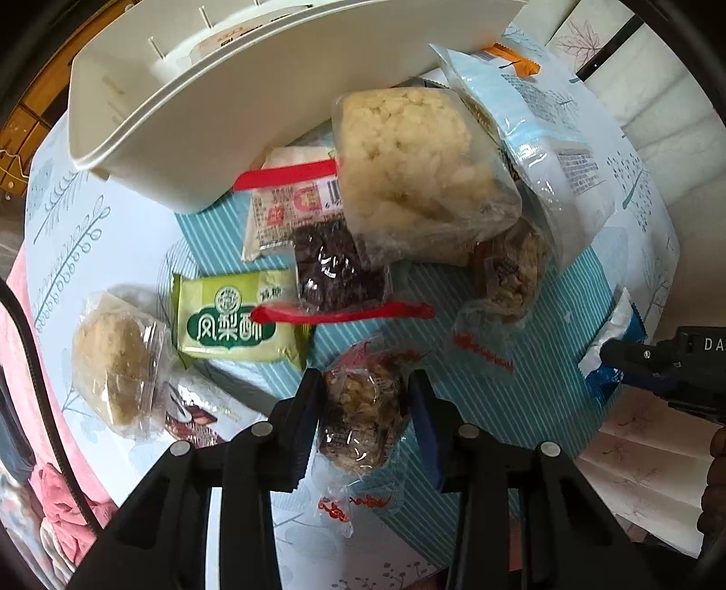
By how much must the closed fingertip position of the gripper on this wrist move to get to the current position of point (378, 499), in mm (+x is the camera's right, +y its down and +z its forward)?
(10, 76, 3)

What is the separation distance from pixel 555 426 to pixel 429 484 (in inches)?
3.71

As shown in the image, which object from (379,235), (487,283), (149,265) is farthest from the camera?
(149,265)

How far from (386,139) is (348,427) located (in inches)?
4.55

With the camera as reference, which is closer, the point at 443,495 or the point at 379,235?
the point at 379,235

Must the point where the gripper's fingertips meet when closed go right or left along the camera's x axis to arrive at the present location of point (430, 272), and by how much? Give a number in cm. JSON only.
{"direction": "right", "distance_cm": 3.6}

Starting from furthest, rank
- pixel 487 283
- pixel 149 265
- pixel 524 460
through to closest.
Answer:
pixel 149 265 → pixel 487 283 → pixel 524 460

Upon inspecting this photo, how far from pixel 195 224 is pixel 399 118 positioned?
123mm

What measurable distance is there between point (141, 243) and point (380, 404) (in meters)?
0.169

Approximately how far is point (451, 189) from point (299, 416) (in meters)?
0.095

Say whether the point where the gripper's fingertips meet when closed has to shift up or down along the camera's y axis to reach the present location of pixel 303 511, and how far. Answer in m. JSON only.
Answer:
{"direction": "down", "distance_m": 0.085}

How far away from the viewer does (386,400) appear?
0.348 ft

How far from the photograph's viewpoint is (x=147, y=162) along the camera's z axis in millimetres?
72

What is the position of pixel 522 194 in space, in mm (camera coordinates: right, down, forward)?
(72, -51, 103)

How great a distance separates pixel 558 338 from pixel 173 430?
236 mm

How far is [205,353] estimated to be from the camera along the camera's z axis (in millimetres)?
116

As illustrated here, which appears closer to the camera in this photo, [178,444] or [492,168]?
[178,444]

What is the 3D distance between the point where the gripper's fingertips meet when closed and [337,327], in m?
0.029

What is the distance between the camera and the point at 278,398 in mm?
134

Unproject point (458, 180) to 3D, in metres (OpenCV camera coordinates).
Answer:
(0.037, -0.048, 0.093)

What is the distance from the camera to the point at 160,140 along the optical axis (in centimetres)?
6.8

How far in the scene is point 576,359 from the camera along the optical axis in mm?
147

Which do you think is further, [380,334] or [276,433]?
[380,334]

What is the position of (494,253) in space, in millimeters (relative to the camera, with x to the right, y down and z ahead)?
(56, -23, 108)

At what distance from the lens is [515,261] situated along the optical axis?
0.108 metres

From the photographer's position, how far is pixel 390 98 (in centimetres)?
10.6

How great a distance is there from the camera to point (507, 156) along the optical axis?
3.96 inches
